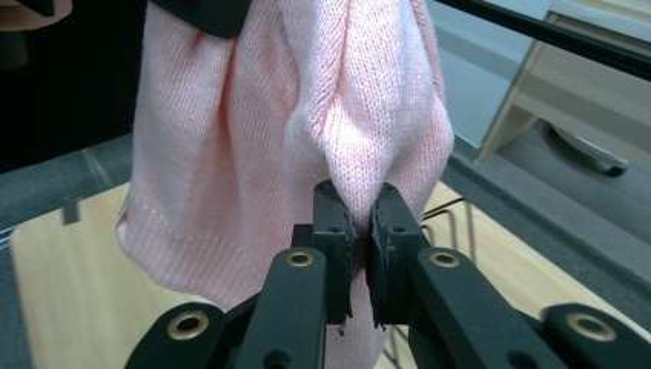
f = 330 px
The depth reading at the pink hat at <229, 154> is 16.7 cm.
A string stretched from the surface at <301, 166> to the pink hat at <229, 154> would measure 7.2 cm.
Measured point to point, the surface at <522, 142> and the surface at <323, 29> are 193.0 cm apart.
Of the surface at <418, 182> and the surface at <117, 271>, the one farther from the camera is the surface at <117, 271>.
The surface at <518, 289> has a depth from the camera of 45.5 cm.
